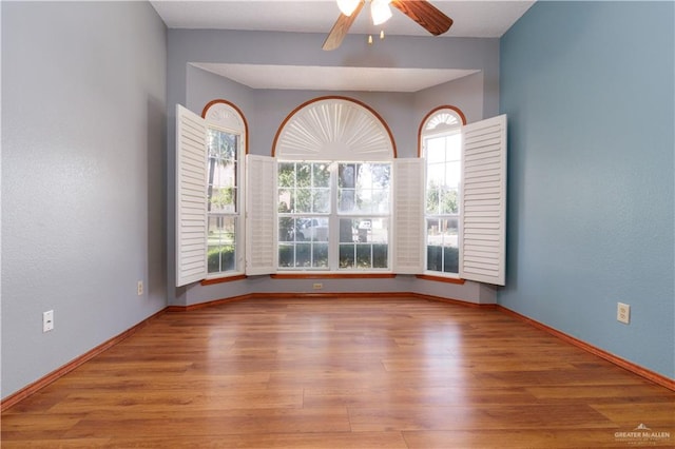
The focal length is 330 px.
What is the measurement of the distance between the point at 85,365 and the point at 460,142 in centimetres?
392

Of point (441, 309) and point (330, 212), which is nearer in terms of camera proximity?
point (441, 309)

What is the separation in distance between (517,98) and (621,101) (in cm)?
119

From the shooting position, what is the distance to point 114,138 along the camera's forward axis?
2.56 m

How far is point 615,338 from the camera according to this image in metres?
2.25

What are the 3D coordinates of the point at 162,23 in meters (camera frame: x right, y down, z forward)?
(-1.75, -2.01, 3.33)

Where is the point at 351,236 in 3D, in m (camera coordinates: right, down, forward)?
(0.18, 0.16, 4.25)

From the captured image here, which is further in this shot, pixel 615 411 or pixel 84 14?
pixel 84 14

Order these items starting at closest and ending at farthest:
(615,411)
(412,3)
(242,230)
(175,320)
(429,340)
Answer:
(615,411)
(412,3)
(429,340)
(175,320)
(242,230)

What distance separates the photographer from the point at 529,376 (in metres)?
2.04

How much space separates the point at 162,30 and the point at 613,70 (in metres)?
3.89

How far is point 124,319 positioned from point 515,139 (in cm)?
392

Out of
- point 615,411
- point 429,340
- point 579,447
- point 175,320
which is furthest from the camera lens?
point 175,320

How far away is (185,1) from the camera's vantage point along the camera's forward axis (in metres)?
3.02

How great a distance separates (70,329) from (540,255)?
364 centimetres

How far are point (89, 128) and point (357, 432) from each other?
8.26 ft

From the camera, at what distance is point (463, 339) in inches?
105

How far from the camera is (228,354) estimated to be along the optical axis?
2.36 metres

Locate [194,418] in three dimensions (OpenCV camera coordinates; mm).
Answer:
(-685, 933, 1594)

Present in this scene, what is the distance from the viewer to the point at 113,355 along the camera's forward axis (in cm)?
234

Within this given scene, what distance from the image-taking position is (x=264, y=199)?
4020mm

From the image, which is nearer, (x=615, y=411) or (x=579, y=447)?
(x=579, y=447)

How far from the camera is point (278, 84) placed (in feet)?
13.0
